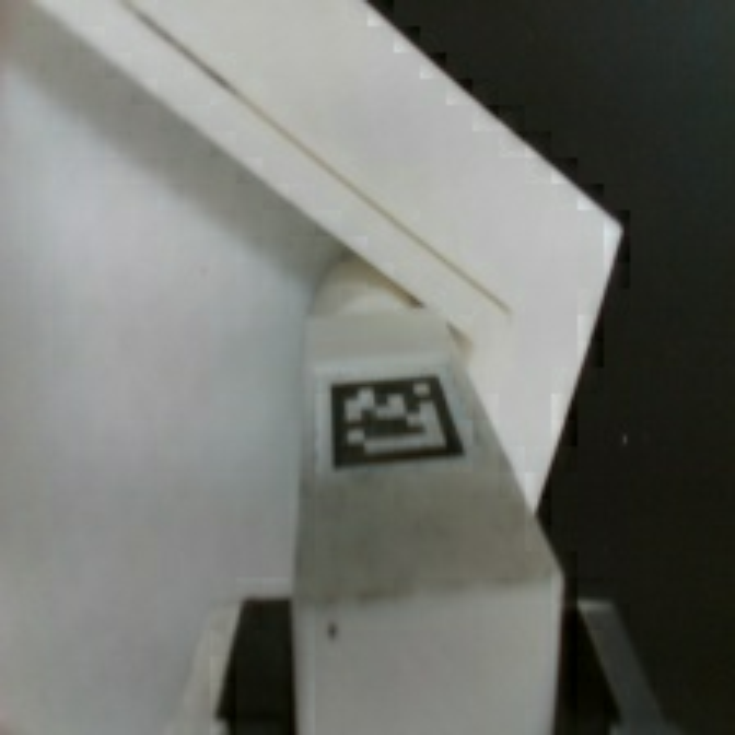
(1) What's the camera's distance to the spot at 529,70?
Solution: Approximately 14.4 centimetres.
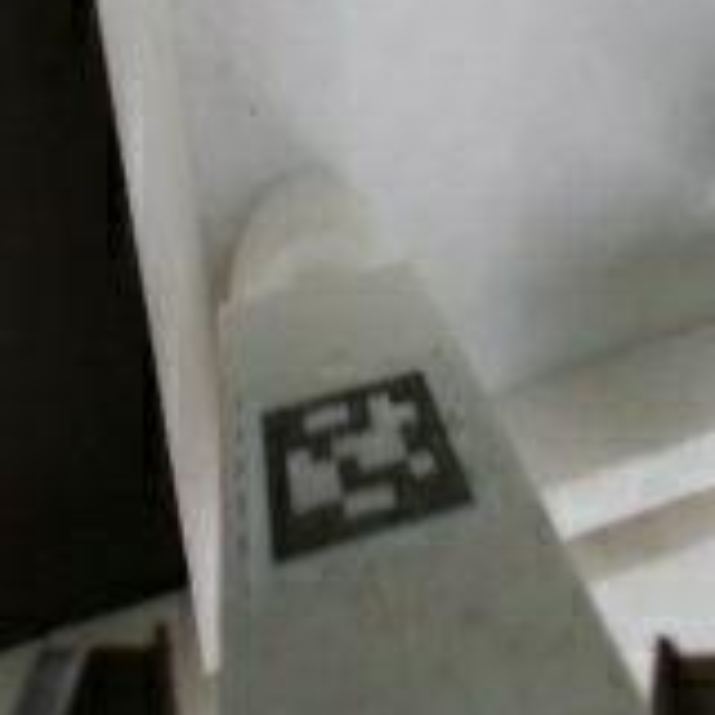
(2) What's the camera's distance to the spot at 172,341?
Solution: Approximately 11.5 centimetres.
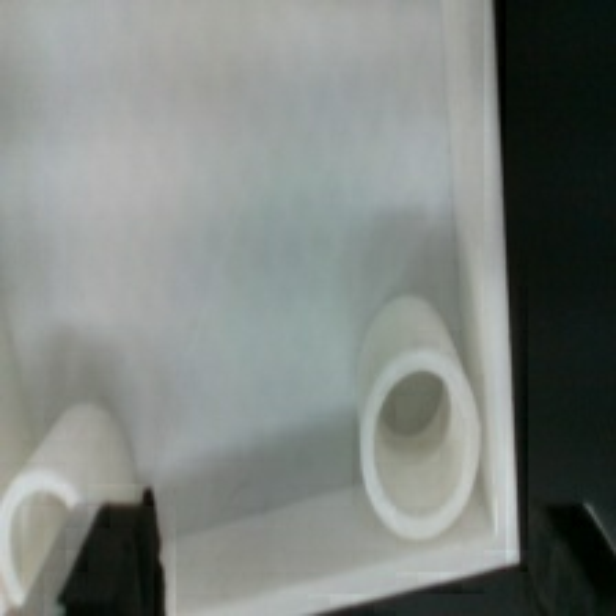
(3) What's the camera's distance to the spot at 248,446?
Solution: Approximately 15.5 centimetres.
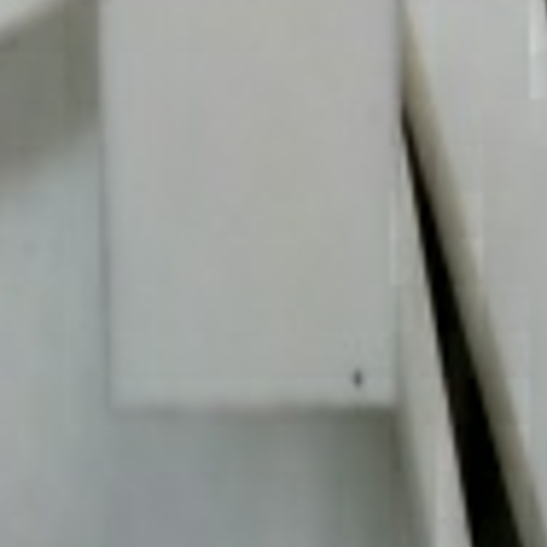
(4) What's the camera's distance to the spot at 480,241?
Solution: Approximately 16.1 centimetres.
